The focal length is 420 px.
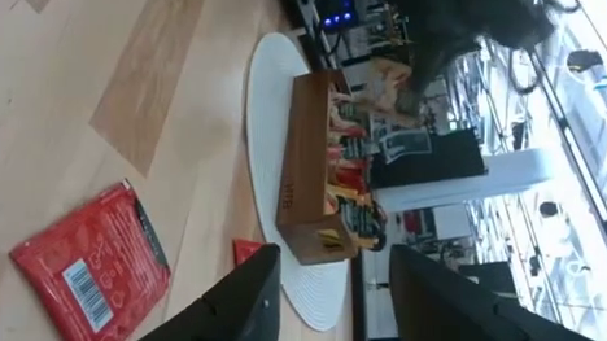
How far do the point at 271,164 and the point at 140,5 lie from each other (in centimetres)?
20.5

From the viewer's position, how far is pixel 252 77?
0.415m

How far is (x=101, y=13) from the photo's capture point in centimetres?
22.4

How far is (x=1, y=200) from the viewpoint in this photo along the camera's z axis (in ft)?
0.499

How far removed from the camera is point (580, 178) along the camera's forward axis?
3645 millimetres

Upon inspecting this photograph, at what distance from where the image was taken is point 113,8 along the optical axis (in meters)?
0.234

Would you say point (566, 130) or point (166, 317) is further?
point (566, 130)

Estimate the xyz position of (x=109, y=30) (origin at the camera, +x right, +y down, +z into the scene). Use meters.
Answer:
(-0.105, -0.076, 0.228)

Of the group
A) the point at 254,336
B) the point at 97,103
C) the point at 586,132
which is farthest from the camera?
the point at 586,132

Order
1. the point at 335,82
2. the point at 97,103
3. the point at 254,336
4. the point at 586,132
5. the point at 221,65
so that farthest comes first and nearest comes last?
the point at 586,132 → the point at 335,82 → the point at 221,65 → the point at 97,103 → the point at 254,336

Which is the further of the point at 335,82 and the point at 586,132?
the point at 586,132

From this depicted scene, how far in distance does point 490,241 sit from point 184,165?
4.262 meters

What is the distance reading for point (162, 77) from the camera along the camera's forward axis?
270 millimetres

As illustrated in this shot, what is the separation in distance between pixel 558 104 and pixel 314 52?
3975 millimetres

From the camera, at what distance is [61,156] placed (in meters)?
0.181

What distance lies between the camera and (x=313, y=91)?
530 millimetres

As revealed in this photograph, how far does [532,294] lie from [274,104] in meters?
3.994

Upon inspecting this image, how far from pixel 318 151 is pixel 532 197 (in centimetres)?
399.6

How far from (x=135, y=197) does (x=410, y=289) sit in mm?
168

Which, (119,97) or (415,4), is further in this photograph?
(415,4)

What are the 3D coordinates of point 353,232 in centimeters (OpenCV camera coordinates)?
(5.1, 6.5, 43.4)

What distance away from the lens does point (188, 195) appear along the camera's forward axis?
0.273m

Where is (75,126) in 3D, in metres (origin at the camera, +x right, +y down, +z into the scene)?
(-0.105, -0.020, 0.193)
